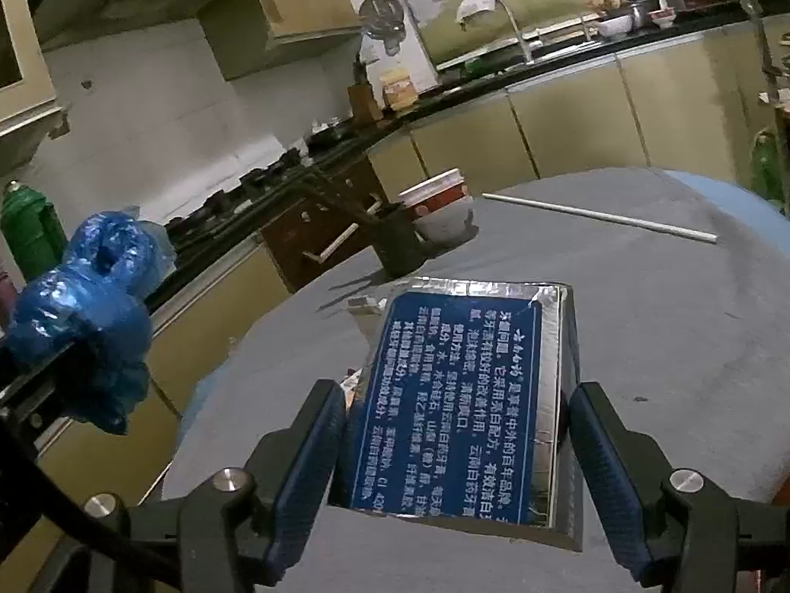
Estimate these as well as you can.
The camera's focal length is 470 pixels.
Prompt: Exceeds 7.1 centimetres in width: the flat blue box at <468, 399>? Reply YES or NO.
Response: NO

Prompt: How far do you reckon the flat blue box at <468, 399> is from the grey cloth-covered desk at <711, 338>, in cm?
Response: 33.5 centimetres

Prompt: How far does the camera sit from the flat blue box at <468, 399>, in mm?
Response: 108 millimetres

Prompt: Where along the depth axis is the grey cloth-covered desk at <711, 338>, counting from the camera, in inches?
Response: 14.1 inches

